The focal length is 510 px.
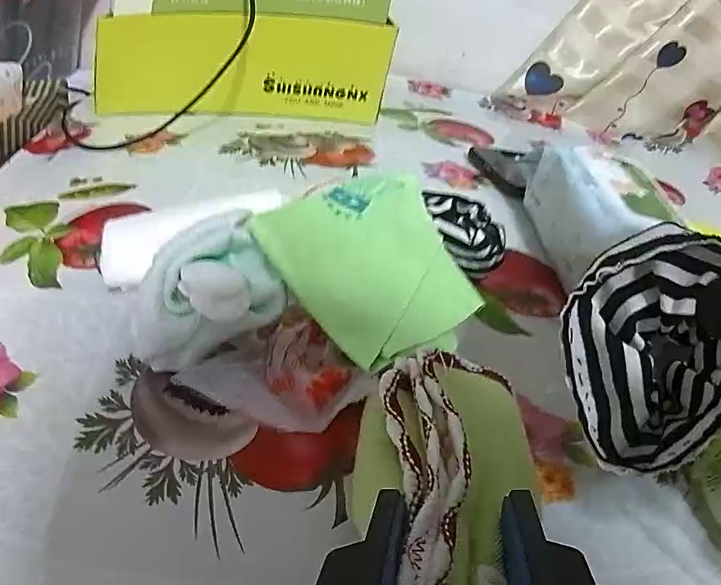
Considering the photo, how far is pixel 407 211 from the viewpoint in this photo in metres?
0.227

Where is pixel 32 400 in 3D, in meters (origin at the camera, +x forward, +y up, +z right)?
(0.176, -0.037, -0.140)

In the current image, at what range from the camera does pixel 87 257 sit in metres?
0.249

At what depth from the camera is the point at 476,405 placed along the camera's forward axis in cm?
14.0

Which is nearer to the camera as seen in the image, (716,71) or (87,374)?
(87,374)

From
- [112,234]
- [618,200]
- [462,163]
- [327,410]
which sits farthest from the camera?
[462,163]

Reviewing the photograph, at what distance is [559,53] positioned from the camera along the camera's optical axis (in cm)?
54.2

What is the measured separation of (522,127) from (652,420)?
49.3 centimetres

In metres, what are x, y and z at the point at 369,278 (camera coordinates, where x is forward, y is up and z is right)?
(0.194, 0.005, 0.003)

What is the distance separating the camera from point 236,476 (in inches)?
6.54

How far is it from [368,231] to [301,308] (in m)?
0.049

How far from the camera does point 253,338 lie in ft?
0.596

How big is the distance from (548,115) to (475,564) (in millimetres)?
626

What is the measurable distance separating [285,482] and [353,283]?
0.076m

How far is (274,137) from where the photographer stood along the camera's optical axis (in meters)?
0.398

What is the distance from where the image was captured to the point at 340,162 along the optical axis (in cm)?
37.4

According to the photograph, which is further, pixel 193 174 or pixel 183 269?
pixel 193 174

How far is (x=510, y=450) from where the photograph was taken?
13.4 centimetres

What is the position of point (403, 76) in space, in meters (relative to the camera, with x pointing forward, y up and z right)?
(0.599, 0.276, 0.044)

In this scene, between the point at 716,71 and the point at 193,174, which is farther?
the point at 716,71

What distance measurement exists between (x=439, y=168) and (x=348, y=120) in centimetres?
10.8

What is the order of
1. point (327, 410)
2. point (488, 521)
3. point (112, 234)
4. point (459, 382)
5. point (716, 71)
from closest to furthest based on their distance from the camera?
point (488, 521)
point (459, 382)
point (327, 410)
point (112, 234)
point (716, 71)

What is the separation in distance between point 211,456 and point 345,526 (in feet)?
0.181
